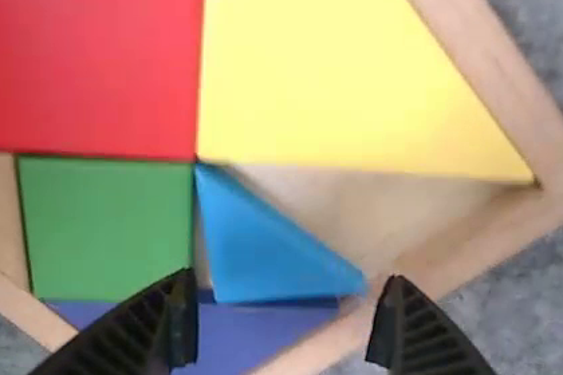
Which direction, right or left, must x grow across the image so that the red triangle at x=74, y=55 gets a smaller x than the light-blue triangle at x=264, y=259?
(A) right (B) left
A
Wiping the photo from its right edge toward its left edge, which gets reached sooner, the green square or the yellow triangle at x=327, y=74?
(A) the green square (B) the yellow triangle
B
If this photo were flipped vertically, top to bottom, would the yellow triangle at x=327, y=74 be on the left or right side of the green square?
(A) left (B) right
B
Using top-left origin pixel coordinates, which of the green square or the yellow triangle at x=327, y=74 has the maximum vertical coordinate?
(A) the green square (B) the yellow triangle
A
To get the red triangle at x=74, y=55 out of the picture by the shortest sideways route, do I slide it left or right?
(A) right (B) left
B
